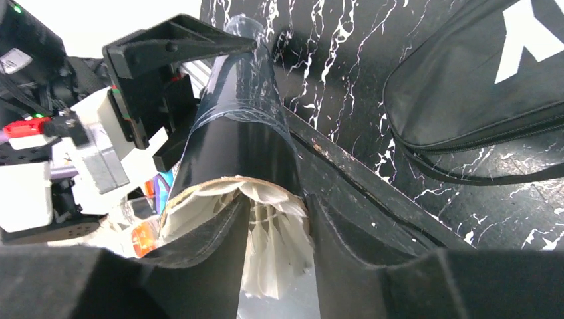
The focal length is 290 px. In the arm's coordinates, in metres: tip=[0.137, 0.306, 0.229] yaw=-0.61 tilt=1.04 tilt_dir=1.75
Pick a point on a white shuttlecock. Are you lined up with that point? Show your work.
White shuttlecock: at (279, 256)
Going straight down, the gripper lands at: (279, 200)
Offset right in the image ≈ 0.016 m
Offset up in the image ≈ -0.019 m
Image right, in the arm's axes = (cos(yaw), sin(yaw)) = (cos(-0.61), sin(-0.61)) = (0.820, -0.573)
Image up, in the arm's axes = (-sin(yaw), cos(yaw)) = (0.573, 0.820)
Move = offset right × image right + offset up × image up = 0.016 × (0.820, -0.573) + (-0.019) × (0.573, 0.820) = (0.002, -0.025) m
Target = tip + move = (0.137, 0.306) + (0.002, -0.025) = (0.139, 0.281) m
Length of the move = √(0.002² + (-0.025)²) = 0.025 m
Lined up (within 0.02 m)? 0.025 ≥ 0.02, so no
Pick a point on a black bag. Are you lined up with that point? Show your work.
Black bag: at (475, 89)
Going straight down, the gripper lands at: (279, 200)
Offset right in the image ≈ 0.023 m
Offset up in the image ≈ 0.063 m
Image right, in the arm's axes = (cos(yaw), sin(yaw)) = (cos(-0.61), sin(-0.61)) = (0.820, -0.573)
Image up, in the arm's axes = (-sin(yaw), cos(yaw)) = (0.573, 0.820)
Move = offset right × image right + offset up × image up = 0.023 × (0.820, -0.573) + 0.063 × (0.573, 0.820) = (0.055, 0.038) m
Target = tip + move = (0.137, 0.306) + (0.055, 0.038) = (0.192, 0.344) m
Length of the move = √(0.055² + 0.038²) = 0.067 m
Lined up (within 0.02 m)? 0.067 ≥ 0.02, so no
